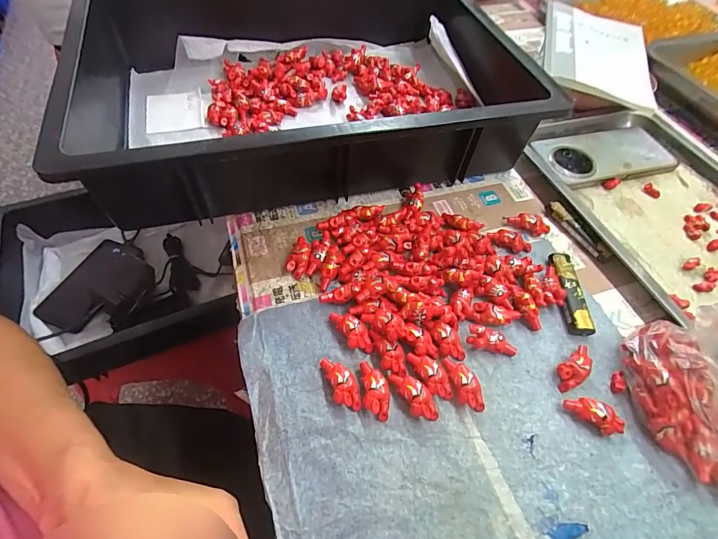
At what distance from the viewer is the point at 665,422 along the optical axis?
10.75 inches

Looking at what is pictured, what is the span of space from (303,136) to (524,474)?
0.966 feet

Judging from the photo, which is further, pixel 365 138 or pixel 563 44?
pixel 563 44

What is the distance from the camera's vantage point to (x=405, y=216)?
0.381 metres

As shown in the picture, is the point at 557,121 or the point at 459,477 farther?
the point at 557,121

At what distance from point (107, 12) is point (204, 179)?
331 millimetres

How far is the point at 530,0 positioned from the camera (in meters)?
0.669

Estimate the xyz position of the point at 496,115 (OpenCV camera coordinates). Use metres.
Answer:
(0.122, -0.136, 0.346)

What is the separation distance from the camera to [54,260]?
64.2 centimetres

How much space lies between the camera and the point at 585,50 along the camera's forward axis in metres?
0.498

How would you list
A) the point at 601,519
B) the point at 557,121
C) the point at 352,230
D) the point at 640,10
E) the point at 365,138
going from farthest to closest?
the point at 640,10 → the point at 557,121 → the point at 352,230 → the point at 365,138 → the point at 601,519

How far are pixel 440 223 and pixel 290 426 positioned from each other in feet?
0.756

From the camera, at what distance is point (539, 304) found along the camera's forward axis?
0.326 metres

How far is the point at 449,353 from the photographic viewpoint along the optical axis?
303 millimetres

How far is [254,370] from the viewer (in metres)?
0.292

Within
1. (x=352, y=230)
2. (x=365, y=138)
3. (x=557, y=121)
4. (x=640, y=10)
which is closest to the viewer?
(x=365, y=138)

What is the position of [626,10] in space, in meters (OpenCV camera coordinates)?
(0.427, -0.412, 0.624)

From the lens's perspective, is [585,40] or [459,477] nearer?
[459,477]

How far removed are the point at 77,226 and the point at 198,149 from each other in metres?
0.512

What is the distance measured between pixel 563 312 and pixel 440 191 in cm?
17.2

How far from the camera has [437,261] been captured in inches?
13.44

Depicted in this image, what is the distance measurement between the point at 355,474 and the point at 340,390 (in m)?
0.054

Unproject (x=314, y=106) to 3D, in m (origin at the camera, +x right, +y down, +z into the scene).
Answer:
(-0.055, -0.202, 0.485)
